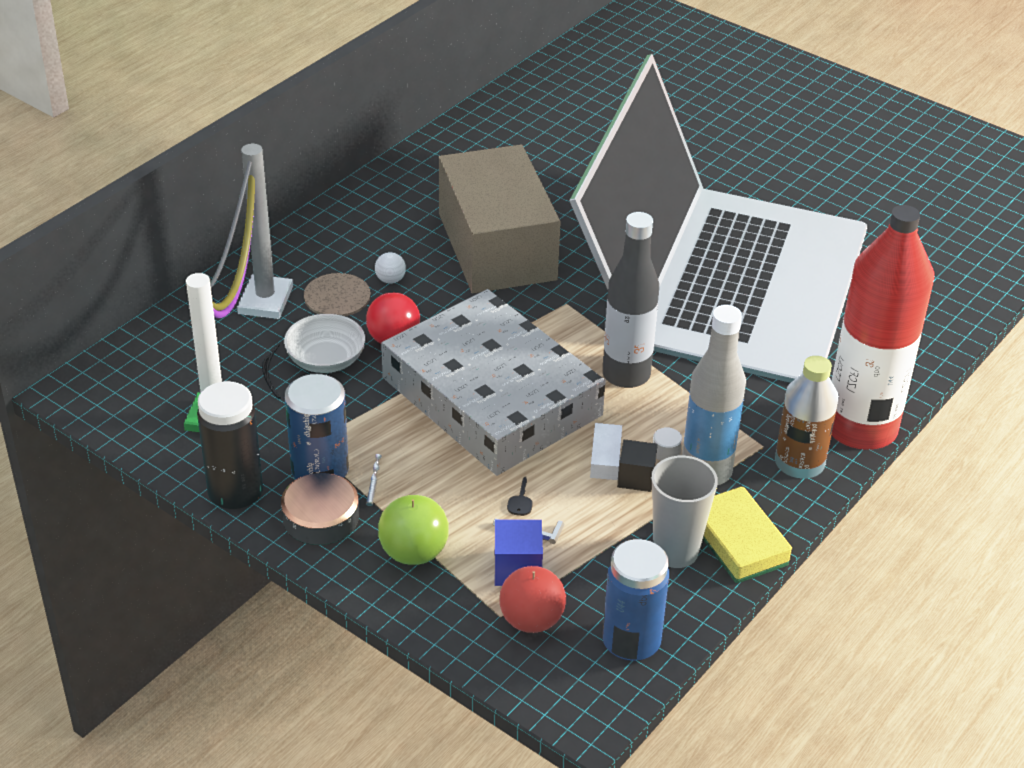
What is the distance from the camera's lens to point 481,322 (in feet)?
6.953

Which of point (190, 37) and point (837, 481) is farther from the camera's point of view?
point (190, 37)

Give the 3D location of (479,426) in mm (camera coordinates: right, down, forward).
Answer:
(-37, 48, 1985)

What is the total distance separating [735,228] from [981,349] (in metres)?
0.369

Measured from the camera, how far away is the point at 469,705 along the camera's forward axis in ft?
5.857

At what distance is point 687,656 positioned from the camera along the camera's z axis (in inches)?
71.47

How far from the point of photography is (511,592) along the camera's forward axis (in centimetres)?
180.0

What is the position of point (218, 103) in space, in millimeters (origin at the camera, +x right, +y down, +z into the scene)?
(-635, -606, 3772)

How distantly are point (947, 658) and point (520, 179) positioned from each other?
1.023 m

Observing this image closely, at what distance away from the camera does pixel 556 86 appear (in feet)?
8.635

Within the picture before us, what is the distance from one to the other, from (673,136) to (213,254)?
0.633m

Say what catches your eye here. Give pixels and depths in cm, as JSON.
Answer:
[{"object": "cylinder", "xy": [667, 443], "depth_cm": 201.4}, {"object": "bottle", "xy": [632, 309], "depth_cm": 204.1}]

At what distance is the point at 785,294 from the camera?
2.250 metres

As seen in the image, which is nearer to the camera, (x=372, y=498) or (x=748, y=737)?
(x=372, y=498)

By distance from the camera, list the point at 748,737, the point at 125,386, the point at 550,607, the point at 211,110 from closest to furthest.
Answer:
1. the point at 550,607
2. the point at 125,386
3. the point at 748,737
4. the point at 211,110

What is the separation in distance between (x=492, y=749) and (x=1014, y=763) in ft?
2.477

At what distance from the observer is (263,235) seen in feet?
7.064

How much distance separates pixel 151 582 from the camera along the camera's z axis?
98.02 inches
